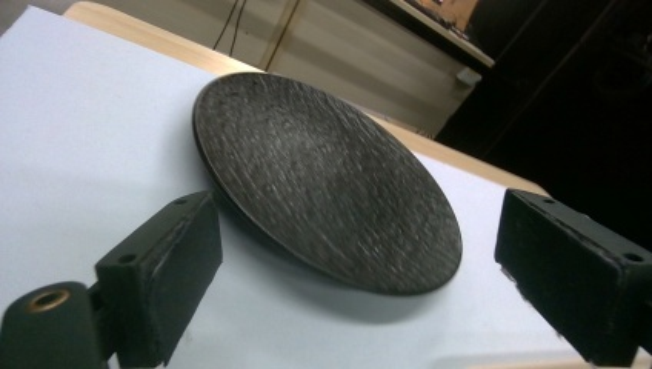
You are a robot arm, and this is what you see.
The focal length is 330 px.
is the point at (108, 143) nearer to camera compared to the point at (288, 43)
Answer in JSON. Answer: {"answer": true}
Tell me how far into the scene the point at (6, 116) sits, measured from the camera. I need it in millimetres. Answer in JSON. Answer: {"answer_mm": 155}
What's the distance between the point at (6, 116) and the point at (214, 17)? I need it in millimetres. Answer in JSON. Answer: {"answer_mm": 1279}
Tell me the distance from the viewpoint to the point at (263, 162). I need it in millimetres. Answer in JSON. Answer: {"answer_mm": 211}
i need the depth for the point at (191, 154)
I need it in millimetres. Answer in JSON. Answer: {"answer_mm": 200}
